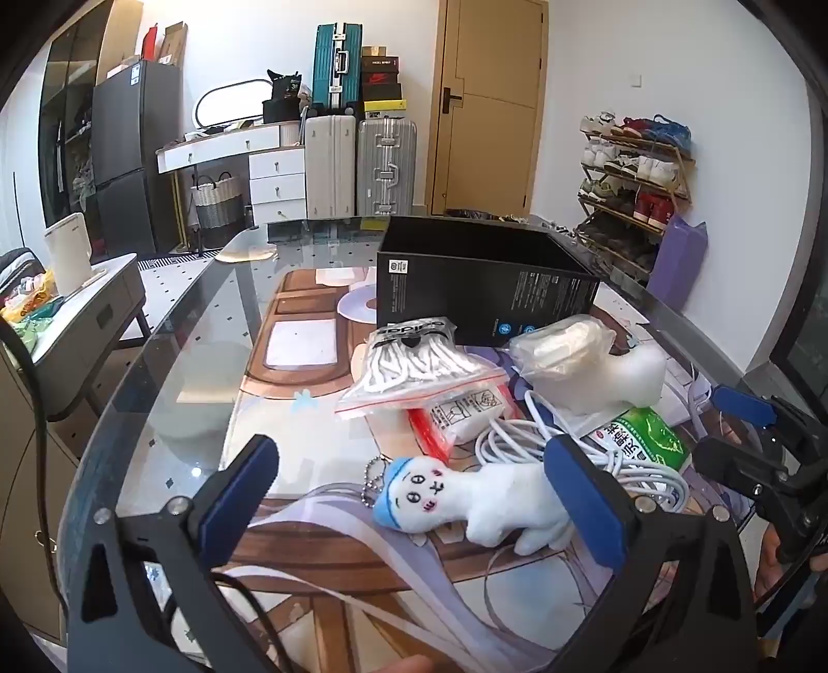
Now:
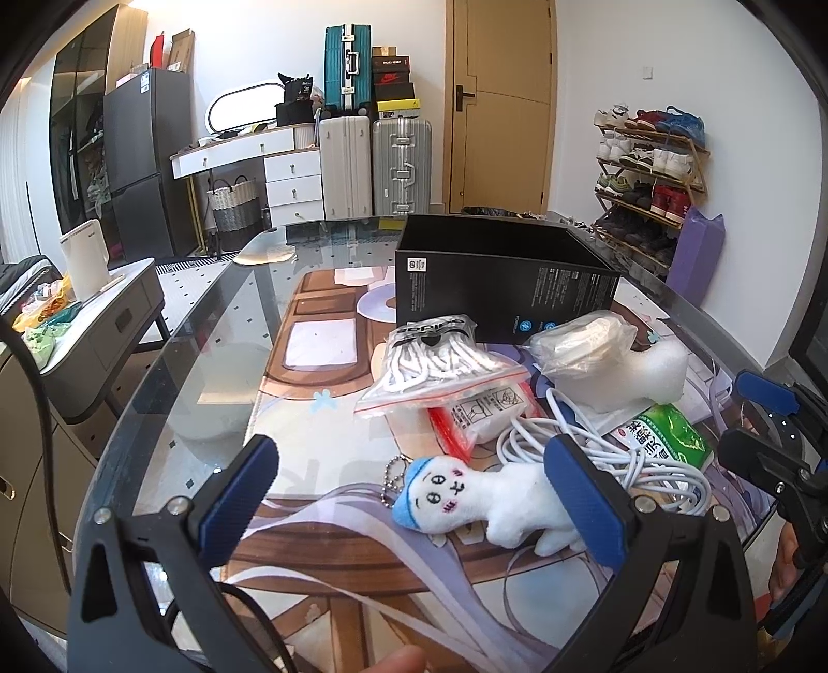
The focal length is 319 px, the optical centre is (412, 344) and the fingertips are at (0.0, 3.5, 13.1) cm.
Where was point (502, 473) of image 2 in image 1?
[481, 474]
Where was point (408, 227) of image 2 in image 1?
[390, 228]
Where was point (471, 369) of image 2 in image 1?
[451, 370]
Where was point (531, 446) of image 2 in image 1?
[510, 447]
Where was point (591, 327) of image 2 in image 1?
[570, 331]
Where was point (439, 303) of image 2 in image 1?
[419, 304]
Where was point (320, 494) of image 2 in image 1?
[301, 493]
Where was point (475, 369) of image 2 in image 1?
[455, 371]
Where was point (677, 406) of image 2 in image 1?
[655, 409]
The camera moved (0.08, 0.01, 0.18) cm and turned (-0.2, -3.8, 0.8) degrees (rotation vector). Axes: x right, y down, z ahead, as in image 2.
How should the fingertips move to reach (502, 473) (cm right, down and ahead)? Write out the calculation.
Same point in image 1: (481, 474)
Lens distortion: small
Without the rotation = (481, 474) rotated by (0.2, 3.8, -0.8) degrees = (505, 474)
Parallax in x = 505 - 502 = 3 px, too small to triangulate
Estimated depth ≈ 12.2 cm
Right of the camera ≈ 3.8 cm
Down from the camera ≈ 5.4 cm
From the fingertips = (right, down, depth) - fingertips = (3.8, 5.4, 12.2) - (0.0, 3.5, 13.1) = (3.8, 1.9, -0.9) cm
Would closing now pinch that exact spot? maybe
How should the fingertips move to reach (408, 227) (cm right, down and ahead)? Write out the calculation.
Same point in image 1: (390, 228)
Lens distortion: small
Without the rotation = (390, 228) rotated by (0.2, 3.8, -0.8) degrees = (410, 227)
Parallax in x = 410 - 408 = 2 px, too small to triangulate
Estimated depth ≈ 28.3 cm
Right of the camera ≈ -0.4 cm
Down from the camera ≈ -10.9 cm
From the fingertips = (right, down, depth) - fingertips = (-0.4, -10.9, 28.3) - (0.0, 3.5, 13.1) = (-0.4, -14.4, 15.2) cm
Would closing now pinch that exact spot? no
